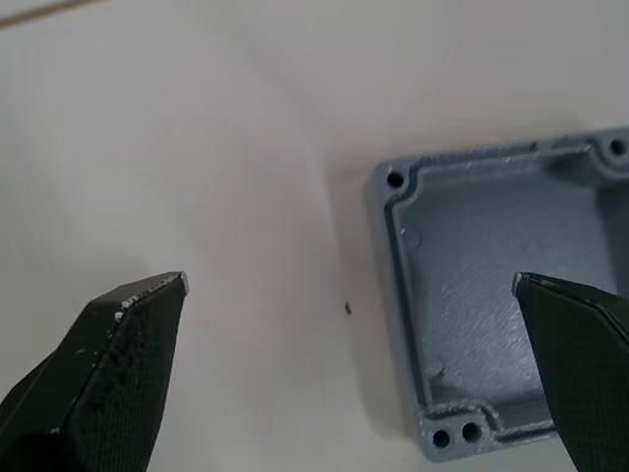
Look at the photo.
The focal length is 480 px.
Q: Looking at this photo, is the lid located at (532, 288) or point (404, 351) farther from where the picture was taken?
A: Point (404, 351) is the more distant one.
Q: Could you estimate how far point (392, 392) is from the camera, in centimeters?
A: Somewhere near 12.7cm.
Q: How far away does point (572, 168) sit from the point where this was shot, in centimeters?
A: Around 13.4cm.
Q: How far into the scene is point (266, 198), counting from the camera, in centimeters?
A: Maybe 13.5cm.
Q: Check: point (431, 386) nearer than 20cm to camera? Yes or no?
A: yes
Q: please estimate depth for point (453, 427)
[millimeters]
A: It's about 112mm away.
